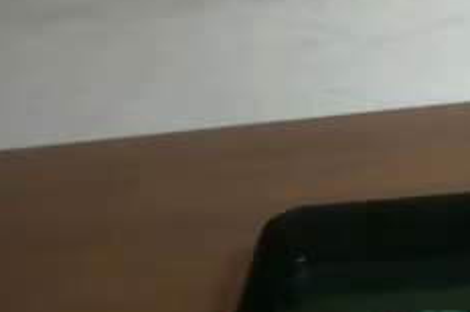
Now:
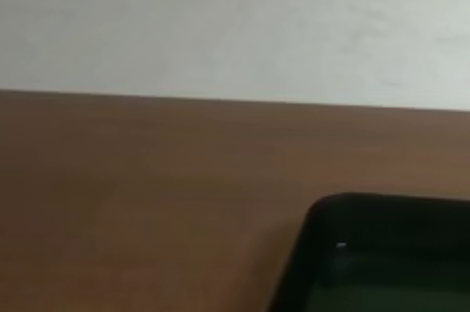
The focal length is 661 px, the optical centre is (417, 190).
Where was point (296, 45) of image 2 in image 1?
[238, 67]
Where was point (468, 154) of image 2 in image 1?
[423, 150]
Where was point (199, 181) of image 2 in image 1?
[156, 217]
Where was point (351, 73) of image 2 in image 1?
[297, 87]
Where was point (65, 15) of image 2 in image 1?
[1, 71]
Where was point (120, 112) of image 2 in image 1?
[71, 160]
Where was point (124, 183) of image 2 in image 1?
[81, 231]
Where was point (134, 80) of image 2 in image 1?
[82, 126]
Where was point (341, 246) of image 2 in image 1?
[301, 260]
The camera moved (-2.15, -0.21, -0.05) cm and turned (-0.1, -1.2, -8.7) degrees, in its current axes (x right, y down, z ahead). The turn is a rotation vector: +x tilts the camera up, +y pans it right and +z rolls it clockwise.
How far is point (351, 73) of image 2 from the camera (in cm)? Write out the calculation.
In image 1: (297, 87)
Lens distortion: small
With the camera's turn undone = (297, 87) rotated by (0.1, 1.2, 8.7) degrees = (328, 70)
Disparity in x = 328 - 351 = -23 px
Pixels from centre = 328 - 417 = -89 px
Depth = (focal length × move right - pixels from centre × move ahead) / disparity = (661 × (-2.15) - (-89) × (-0.05)) / (-23) = (-1421.15 - 4.45) / (-23) = -1425.6 / (-23) = 62.0 cm
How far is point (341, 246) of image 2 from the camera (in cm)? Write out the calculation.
In image 1: (301, 260)
Lens distortion: small
With the camera's turn undone = (301, 260) rotated by (0.1, 1.2, 8.7) degrees = (306, 241)
Disparity in x = 306 - 341 = -35 px
Pixels from centre = 306 - 417 = -111 px
Depth = (focal length × move right - pixels from centre × move ahead) / disparity = (661 × (-2.15) - (-111) × (-0.05)) / (-35) = (-1421.15 - 5.55) / (-35) = -1426.7 / (-35) = 40.8 cm
